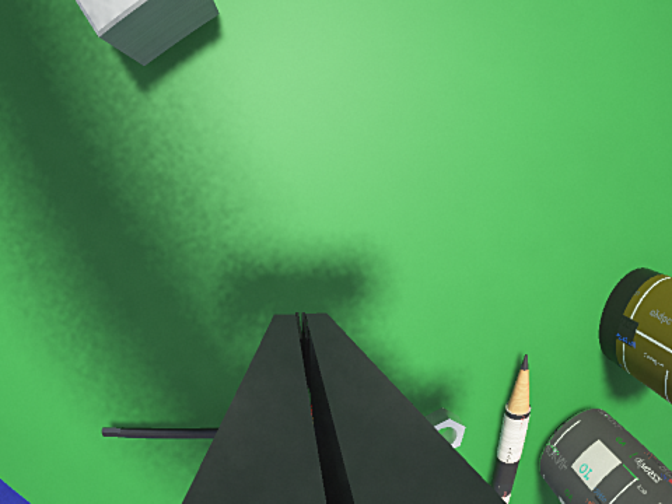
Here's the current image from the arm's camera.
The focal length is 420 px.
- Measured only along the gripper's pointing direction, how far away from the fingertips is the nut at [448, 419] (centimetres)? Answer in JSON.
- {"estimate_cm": 2.7}
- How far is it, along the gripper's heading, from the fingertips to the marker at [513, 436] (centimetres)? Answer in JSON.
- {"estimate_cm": 2.4}
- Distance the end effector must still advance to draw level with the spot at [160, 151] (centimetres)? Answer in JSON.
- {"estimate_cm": 3.9}
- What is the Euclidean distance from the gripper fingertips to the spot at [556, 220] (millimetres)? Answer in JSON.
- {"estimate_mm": 127}
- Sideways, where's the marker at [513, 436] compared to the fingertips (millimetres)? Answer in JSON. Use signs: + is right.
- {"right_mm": 106}
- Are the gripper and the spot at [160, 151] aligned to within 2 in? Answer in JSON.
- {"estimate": false}
